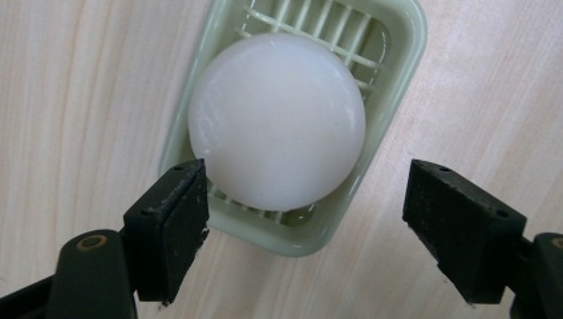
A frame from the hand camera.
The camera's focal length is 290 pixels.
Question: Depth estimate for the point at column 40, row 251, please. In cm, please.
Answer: Approximately 17.9 cm

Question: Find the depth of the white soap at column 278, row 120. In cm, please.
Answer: Approximately 10.4 cm

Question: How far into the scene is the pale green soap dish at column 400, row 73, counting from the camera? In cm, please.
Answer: Approximately 11.4 cm

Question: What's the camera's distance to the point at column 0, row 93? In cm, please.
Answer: Approximately 15.7 cm

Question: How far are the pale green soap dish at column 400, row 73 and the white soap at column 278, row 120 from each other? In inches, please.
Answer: Approximately 2.1 in

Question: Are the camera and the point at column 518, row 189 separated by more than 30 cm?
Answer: No

